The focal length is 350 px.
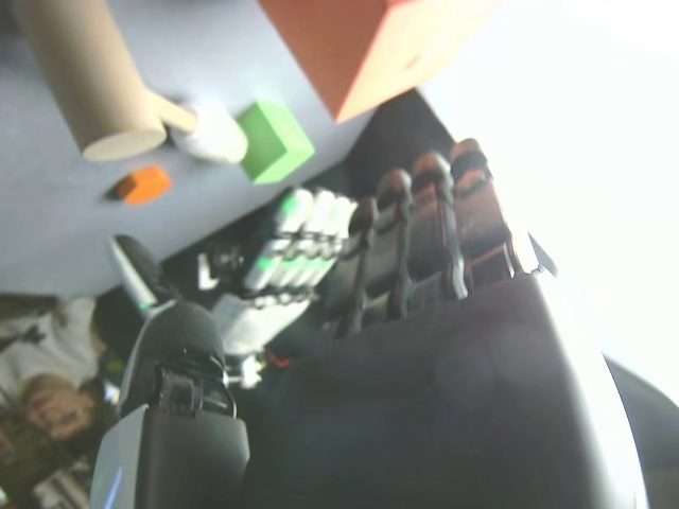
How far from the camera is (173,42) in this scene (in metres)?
0.229

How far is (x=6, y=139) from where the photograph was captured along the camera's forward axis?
0.213 m

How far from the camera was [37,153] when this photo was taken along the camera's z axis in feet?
0.791

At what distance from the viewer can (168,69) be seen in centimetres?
24.8

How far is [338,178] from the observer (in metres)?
0.846

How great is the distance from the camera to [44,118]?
218 mm

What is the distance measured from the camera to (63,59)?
0.486 feet

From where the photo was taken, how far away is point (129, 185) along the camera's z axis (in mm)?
344
